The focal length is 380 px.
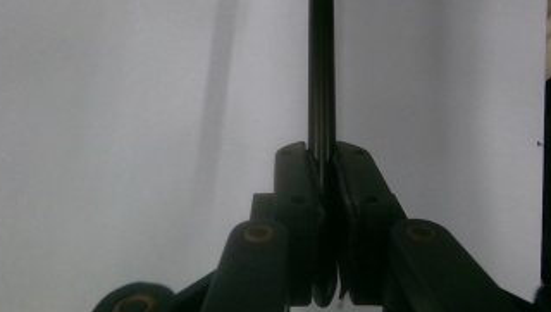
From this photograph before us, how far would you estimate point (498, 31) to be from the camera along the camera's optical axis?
17.3cm

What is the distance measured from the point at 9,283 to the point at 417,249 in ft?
0.488

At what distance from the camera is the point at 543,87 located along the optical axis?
6.67 inches

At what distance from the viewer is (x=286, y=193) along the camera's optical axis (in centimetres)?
8.6

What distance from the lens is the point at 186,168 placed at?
153 millimetres

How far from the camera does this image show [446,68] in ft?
0.551

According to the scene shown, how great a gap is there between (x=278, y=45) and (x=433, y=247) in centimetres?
12.0

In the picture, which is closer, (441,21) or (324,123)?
(324,123)

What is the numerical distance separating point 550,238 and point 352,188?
8.48 inches

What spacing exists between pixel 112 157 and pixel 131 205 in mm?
21

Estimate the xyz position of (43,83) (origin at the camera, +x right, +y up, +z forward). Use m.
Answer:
(-0.095, 0.030, 0.155)

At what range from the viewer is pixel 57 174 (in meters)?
0.149

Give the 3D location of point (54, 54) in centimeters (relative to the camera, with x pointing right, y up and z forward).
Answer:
(-9.2, 4.3, 15.7)

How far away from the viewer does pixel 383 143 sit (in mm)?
160

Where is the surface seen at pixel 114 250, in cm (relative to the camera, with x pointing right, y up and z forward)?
(-6.2, -3.7, 14.6)

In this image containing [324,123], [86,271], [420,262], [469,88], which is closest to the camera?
[420,262]

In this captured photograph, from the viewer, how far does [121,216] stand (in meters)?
0.149

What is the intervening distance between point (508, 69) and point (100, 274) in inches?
7.76

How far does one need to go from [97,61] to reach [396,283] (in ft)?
0.478

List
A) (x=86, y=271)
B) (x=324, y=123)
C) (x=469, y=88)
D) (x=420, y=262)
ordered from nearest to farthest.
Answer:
(x=420, y=262) < (x=324, y=123) < (x=86, y=271) < (x=469, y=88)

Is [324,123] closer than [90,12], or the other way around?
[324,123]

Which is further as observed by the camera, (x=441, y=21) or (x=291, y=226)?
(x=441, y=21)

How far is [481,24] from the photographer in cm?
17.2
